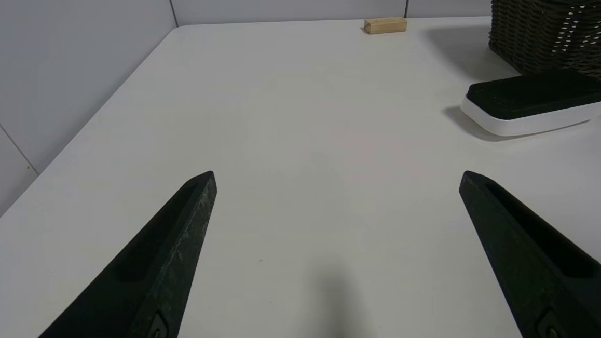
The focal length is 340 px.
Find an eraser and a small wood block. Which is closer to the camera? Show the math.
Eraser: at (536, 101), depth ≈ 30.3 cm
Small wood block: at (385, 24), depth ≈ 51.4 cm
Compare the depths: 30.3 < 51.4
Closer: eraser
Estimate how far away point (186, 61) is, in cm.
46.4
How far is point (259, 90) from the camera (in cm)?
39.6
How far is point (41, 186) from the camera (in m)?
0.298
